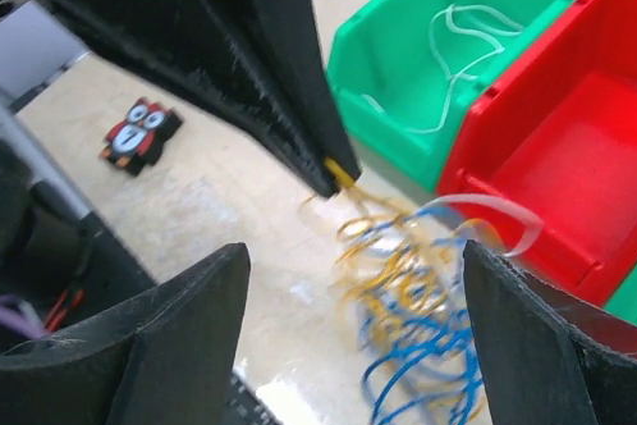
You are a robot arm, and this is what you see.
Prompt: If the image were mistakenly rotated 180 degrees, which side of centre would the red plastic bin at pixel <617, 113> land on, left or right?
Response: left

Prompt: The red plastic bin at pixel <617, 113> sits toward which compass direction, west or east, if this photo was taken with the camera level and looking south?
Response: west

